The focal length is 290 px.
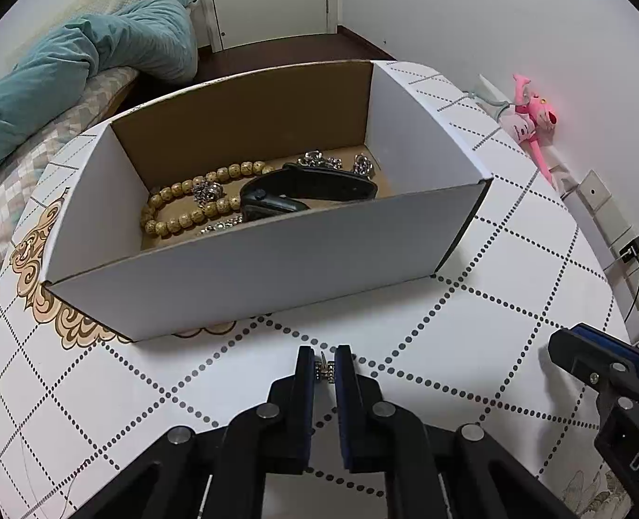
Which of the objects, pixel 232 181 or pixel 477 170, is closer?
pixel 477 170

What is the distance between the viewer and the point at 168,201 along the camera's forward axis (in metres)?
0.182

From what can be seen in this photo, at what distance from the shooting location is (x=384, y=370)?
4.91 inches

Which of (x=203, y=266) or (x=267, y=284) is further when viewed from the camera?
(x=267, y=284)

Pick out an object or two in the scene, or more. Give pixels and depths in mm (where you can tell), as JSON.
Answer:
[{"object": "tan bead bracelet", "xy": [188, 204]}, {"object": "patterned table", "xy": [483, 298], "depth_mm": 142}, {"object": "black watch band", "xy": [310, 185]}, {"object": "white cardboard box", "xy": [272, 251], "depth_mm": 96}, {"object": "teal duvet", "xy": [61, 77]}]

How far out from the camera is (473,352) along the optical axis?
0.127 m

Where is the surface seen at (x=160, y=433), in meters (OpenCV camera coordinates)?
(-0.079, 0.085, 0.107)

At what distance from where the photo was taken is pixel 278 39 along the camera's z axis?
165.9cm

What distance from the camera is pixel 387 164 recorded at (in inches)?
6.96

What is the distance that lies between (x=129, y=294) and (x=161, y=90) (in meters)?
1.565

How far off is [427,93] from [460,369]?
0.925ft

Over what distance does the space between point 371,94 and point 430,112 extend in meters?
0.069

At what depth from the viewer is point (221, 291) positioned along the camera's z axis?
4.34 inches

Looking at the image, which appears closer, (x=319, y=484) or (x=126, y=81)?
(x=319, y=484)

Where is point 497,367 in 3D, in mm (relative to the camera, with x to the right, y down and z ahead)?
(93, 55, 121)

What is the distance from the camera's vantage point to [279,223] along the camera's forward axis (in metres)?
0.083

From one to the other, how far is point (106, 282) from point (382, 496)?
0.143 m

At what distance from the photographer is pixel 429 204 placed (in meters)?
0.093
